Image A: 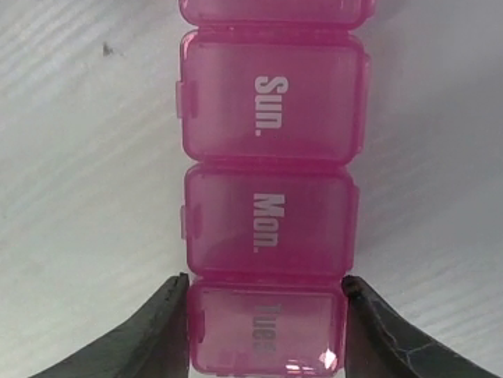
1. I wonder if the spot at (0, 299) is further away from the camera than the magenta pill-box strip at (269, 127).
yep
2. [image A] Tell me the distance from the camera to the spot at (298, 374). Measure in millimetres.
around 136 mm
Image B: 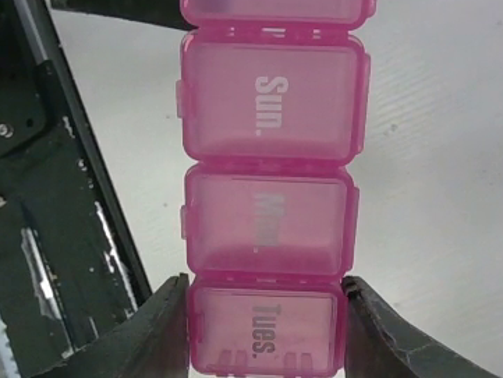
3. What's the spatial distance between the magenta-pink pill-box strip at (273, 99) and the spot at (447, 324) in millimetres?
around 235 mm
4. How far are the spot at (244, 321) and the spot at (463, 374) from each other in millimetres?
around 62 mm
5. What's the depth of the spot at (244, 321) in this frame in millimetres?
around 132 mm
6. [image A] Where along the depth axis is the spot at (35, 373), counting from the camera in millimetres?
around 171 mm
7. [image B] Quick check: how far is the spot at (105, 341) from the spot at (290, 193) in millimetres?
around 50 mm
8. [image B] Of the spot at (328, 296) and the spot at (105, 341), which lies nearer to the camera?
the spot at (105, 341)
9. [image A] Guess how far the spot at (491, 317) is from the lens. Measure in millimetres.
around 154 mm
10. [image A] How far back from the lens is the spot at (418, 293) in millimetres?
around 153 mm
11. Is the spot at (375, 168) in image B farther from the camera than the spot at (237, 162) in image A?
yep
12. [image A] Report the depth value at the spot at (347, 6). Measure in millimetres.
around 109 mm
